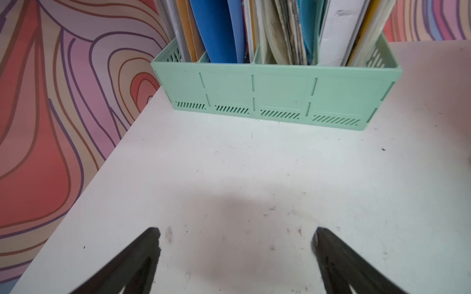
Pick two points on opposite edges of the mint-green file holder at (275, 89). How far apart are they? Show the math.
Real size ≈ 32.0 cm
Opposite edges: (161, 87), (396, 81)
Size in the image = √((396 - 161)² + (87 - 81)²) = 235 px
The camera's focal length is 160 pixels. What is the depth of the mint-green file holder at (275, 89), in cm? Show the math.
Depth = focal length × real size / size in the image = 160 × 32.0 / 235 = 21.8 cm
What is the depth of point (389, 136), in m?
0.231
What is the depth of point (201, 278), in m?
0.165
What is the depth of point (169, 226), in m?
0.197
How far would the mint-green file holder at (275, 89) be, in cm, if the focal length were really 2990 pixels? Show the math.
Depth = focal length × real size / size in the image = 2990 × 32.0 / 235 = 407.1 cm
